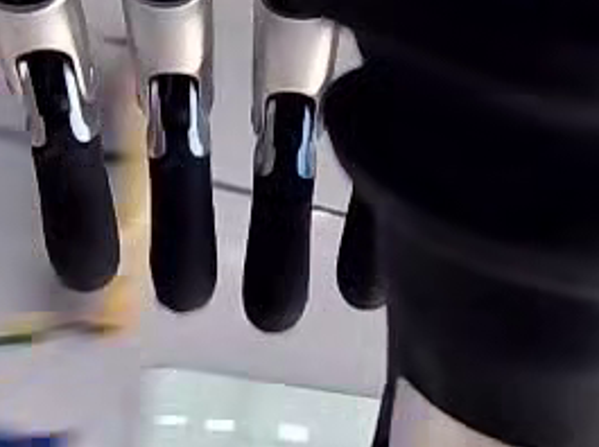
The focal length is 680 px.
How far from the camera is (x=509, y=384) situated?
0.274 feet

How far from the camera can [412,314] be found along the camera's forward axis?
0.087 meters

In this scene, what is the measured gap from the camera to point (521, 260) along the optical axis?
0.224ft

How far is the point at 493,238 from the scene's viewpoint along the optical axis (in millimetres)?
66

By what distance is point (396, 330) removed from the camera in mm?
92

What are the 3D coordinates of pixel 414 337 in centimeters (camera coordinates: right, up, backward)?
(1.5, -1.5, -8.9)

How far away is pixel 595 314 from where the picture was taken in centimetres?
7.7

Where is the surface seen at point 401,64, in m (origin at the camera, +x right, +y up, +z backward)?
(0.009, 0.014, -0.063)

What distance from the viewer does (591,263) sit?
0.070m

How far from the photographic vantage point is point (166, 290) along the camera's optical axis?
0.155 metres

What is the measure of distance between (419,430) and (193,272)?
7.1cm

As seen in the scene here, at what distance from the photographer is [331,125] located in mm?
73

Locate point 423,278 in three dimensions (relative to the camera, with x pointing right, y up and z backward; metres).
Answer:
(0.015, -0.007, -0.082)
